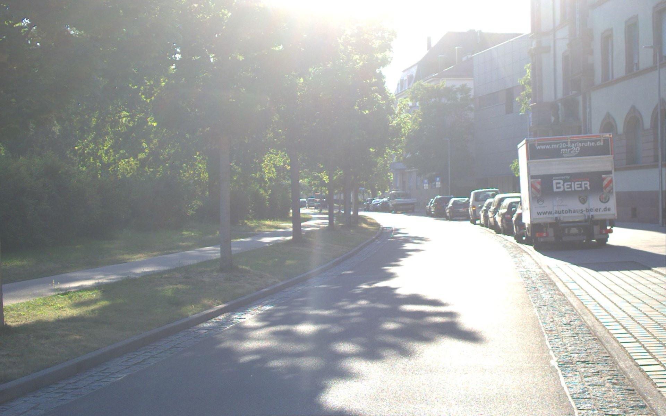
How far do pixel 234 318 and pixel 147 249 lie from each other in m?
16.6

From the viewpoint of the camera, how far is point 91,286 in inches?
774

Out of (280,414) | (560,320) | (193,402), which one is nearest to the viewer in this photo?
(280,414)

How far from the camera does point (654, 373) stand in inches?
398

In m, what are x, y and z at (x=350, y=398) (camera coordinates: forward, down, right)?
(9.01, 1.47, 0.15)

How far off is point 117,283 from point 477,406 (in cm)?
1290

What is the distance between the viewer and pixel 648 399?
29.5 ft

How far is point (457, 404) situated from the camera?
864 cm

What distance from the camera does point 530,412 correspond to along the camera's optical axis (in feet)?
27.7

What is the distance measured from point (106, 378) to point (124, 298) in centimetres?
666

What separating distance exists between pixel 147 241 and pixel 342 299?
17.0 meters

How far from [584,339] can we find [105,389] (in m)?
5.31

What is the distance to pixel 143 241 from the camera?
3528 centimetres

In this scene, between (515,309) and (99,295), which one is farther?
(99,295)

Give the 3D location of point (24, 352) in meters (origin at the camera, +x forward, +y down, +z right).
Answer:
(11.61, 1.44, -2.99)

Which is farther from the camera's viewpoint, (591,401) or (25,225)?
(25,225)

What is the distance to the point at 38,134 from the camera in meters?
11.1

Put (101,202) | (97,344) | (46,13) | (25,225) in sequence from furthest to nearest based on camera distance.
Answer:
1. (101,202)
2. (25,225)
3. (97,344)
4. (46,13)

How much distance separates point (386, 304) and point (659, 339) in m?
5.50

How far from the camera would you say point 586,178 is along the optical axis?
105ft

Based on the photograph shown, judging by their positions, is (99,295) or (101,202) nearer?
(99,295)

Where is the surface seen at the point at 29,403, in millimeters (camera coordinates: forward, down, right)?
(9306, 1556, -2359)

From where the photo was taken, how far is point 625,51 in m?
56.2
